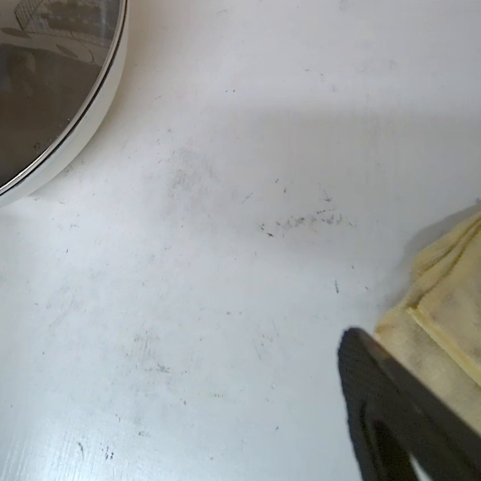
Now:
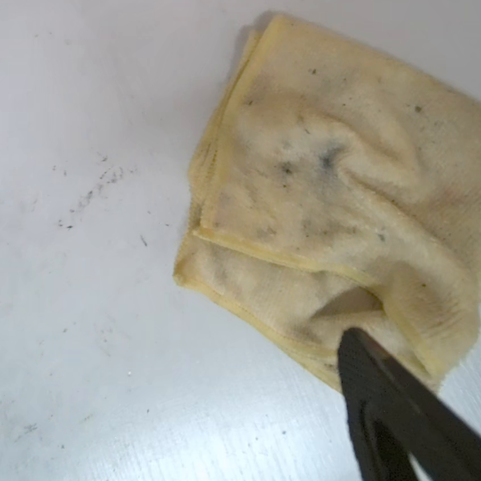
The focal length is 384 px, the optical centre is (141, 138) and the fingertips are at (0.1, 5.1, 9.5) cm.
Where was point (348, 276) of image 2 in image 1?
out of view
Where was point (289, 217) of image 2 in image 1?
out of view
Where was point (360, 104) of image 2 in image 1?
out of view
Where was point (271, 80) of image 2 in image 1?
out of view
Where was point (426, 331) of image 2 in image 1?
out of view
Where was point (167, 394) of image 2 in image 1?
[302, 427]
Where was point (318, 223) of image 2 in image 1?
out of view
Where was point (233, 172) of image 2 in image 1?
[468, 284]
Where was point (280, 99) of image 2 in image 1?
out of view
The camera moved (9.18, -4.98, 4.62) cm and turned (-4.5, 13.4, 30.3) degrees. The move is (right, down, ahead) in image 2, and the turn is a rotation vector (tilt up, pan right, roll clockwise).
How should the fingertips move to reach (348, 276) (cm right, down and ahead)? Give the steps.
Match in image 1: out of view, so can't triangulate
Depth by eye ≈ 20.3 cm
Right of the camera ≈ 10.9 cm
Down from the camera ≈ 6.8 cm
Offset = (right, down, depth) - fingertips = (10.9, 6.8, 20.3) - (0.1, 5.1, 9.5) = (10.8, 1.7, 10.8) cm
Between the fingers? no
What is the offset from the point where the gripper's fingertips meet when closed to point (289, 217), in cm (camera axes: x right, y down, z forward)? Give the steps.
Match in image 1: out of view, so can't triangulate
Depth by eye ≈ 20.9 cm
Right of the camera ≈ 8.1 cm
Down from the camera ≈ 4.0 cm
Offset = (right, down, depth) - fingertips = (8.1, 4.0, 20.9) - (0.1, 5.1, 9.5) = (8.0, -1.1, 11.4) cm
Between the fingers? no
